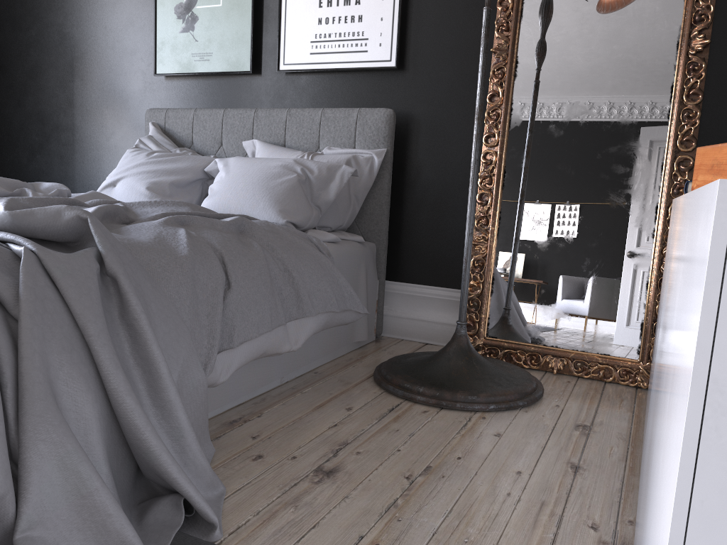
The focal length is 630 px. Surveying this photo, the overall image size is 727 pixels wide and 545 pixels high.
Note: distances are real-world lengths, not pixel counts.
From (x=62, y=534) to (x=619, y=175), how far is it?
270 cm

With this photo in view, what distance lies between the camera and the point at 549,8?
310cm

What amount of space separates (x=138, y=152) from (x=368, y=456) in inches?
97.2

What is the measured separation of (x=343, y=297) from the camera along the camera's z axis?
8.95 ft

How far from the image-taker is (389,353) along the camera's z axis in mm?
3331

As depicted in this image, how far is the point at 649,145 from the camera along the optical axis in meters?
2.93

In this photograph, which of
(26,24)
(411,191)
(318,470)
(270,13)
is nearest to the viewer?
(318,470)

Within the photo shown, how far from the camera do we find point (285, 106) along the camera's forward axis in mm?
3862

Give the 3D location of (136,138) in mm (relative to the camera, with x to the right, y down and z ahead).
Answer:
(-1587, -1029, 4404)

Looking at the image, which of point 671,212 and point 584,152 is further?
point 584,152

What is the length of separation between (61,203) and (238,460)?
1435 millimetres

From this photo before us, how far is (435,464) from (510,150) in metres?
1.80

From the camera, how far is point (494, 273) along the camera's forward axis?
325 cm

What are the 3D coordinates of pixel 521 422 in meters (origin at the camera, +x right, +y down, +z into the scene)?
(0.61, 0.53, 2.43)

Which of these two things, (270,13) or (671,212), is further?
(270,13)

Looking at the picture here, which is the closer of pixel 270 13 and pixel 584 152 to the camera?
pixel 584 152

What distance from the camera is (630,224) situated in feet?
9.76

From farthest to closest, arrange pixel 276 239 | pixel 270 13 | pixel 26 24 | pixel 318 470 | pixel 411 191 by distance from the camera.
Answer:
pixel 26 24, pixel 270 13, pixel 411 191, pixel 276 239, pixel 318 470

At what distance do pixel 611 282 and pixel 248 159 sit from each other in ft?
6.35

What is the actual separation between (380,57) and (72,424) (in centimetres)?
274

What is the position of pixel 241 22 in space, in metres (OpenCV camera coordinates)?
(-0.75, -1.62, 3.87)

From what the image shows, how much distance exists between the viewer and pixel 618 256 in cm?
300

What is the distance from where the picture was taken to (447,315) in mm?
3550
